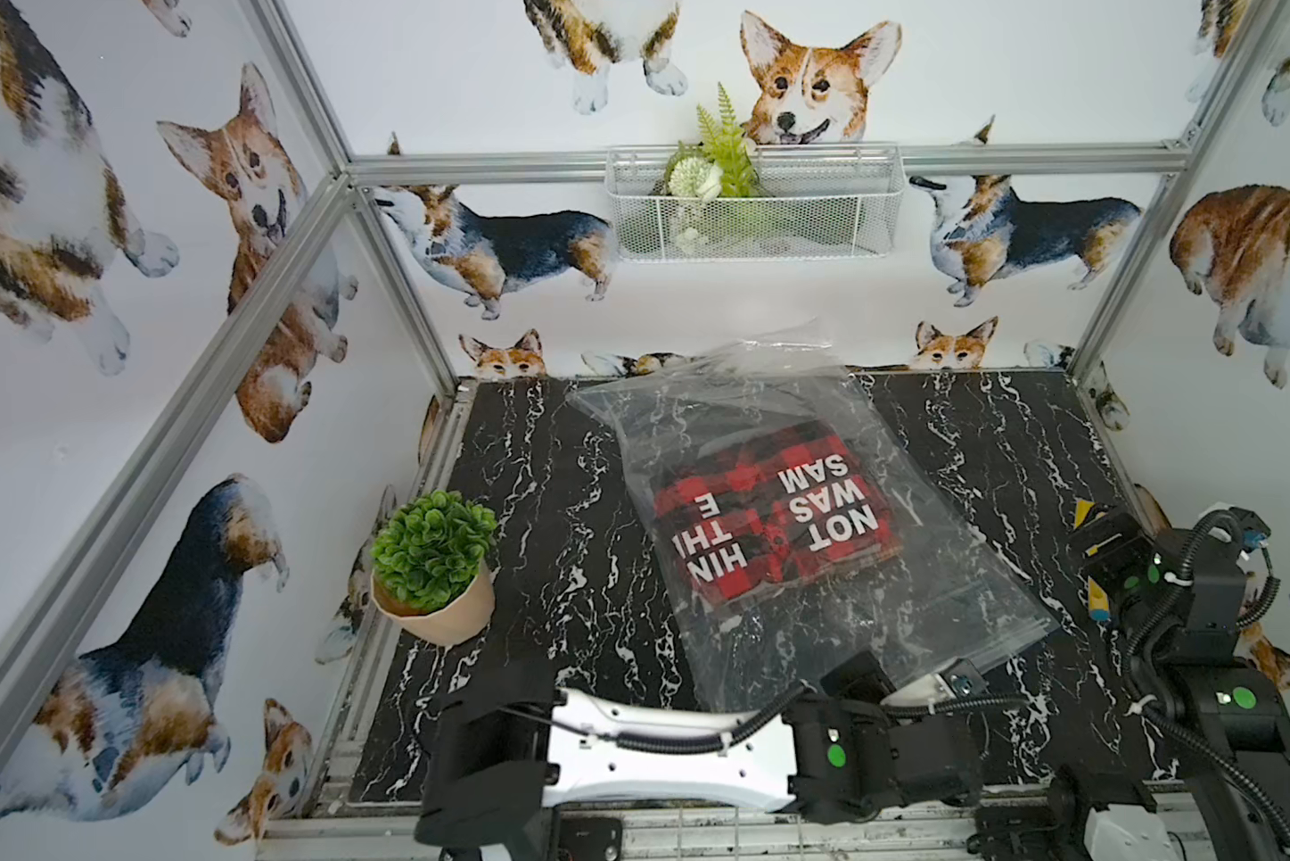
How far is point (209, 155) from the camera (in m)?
0.709
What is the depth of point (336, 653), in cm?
92.3
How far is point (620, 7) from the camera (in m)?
0.810
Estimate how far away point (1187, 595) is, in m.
0.527
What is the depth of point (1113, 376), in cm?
120.2
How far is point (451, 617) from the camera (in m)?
0.826
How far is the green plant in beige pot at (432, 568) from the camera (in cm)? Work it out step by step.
Edge pixels: (371, 566), (492, 569)
Physical size ≈ 14.6 cm
Size in pixels = √((492 − 371)² + (569 − 566)²) = 121 px
Focal length ≈ 670 px
Depth = focal length × physical size ÷ size in pixels = 670 × 14.6 ÷ 121 = 80.8 cm
